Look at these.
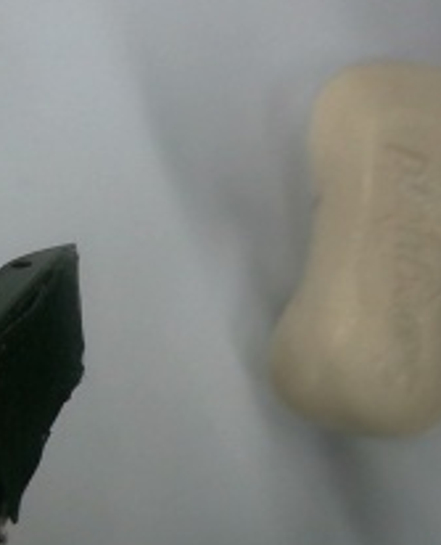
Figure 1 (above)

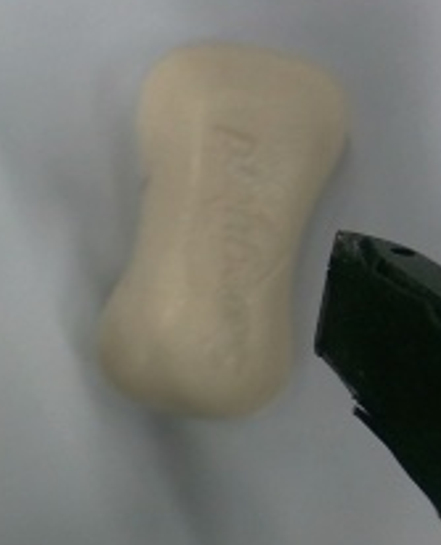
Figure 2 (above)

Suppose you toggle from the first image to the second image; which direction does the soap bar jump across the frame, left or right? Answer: Left.
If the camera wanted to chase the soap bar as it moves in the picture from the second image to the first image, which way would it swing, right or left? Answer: Right.
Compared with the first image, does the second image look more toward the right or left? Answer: Right.
